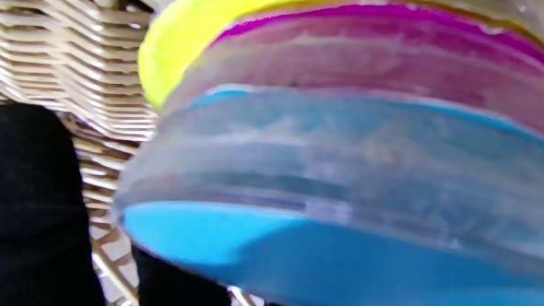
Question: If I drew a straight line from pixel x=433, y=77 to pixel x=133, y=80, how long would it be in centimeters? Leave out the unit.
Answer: 9.8

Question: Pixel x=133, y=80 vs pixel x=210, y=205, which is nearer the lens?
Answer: pixel x=210, y=205

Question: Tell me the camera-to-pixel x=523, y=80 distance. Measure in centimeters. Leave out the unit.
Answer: 6.5

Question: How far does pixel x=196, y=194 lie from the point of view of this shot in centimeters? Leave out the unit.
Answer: 6.4

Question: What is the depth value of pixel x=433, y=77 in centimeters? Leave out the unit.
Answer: 6.1

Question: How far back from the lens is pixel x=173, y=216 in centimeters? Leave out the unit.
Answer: 7.1

